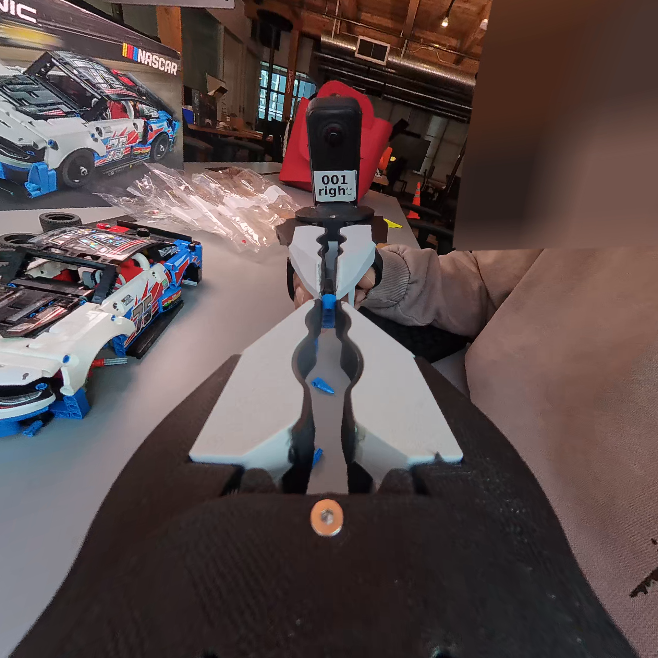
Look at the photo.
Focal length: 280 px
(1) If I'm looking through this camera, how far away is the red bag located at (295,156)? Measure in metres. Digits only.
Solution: 0.928
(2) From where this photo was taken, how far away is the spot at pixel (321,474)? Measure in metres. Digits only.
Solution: 0.198
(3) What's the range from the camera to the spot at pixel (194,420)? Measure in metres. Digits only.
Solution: 0.072
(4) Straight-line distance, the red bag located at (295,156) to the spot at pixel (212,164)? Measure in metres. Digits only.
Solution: 0.299
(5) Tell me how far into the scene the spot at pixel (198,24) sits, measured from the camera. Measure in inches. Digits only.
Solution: 185.8
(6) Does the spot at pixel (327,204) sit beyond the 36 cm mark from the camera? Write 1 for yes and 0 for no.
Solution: 0
